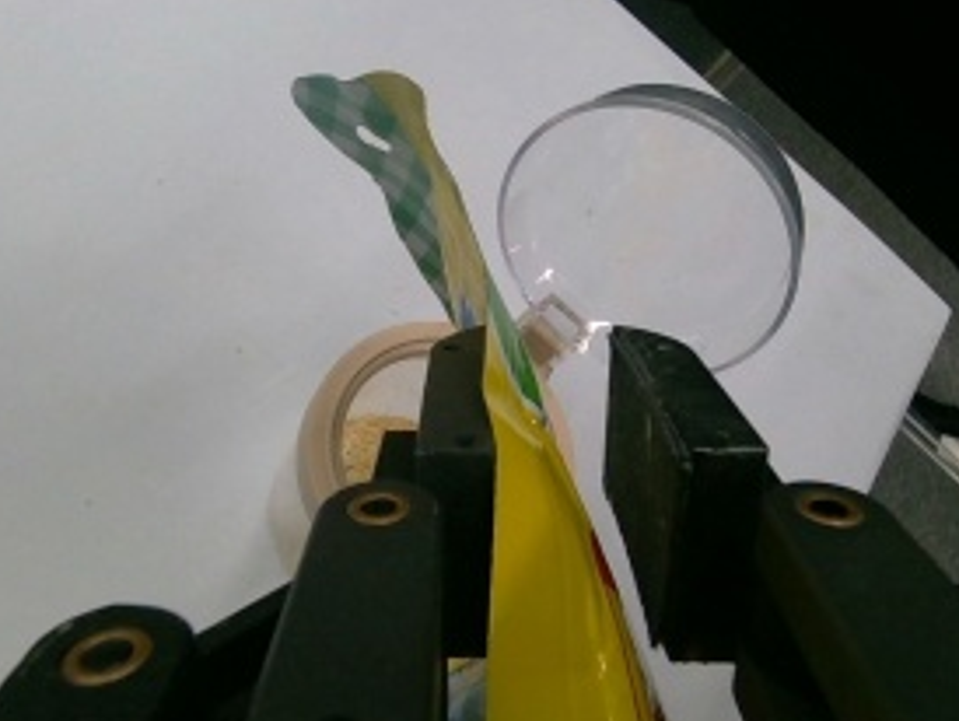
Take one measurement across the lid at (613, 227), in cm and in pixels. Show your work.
Real size ≈ 7.8 cm
Edge pixels: (498, 227), (803, 227)
Size in pixels = 803 − 498 = 305 px
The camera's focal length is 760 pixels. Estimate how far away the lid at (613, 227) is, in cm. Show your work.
Depth = focal length × real size / size in pixels = 760 × 7.8 / 305 = 19.4 cm
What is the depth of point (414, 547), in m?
0.069
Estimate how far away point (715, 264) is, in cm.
19.2
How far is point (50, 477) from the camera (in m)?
0.260
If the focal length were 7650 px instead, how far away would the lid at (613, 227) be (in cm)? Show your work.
Depth = focal length × real size / size in pixels = 7650 × 7.8 / 305 = 195.6 cm
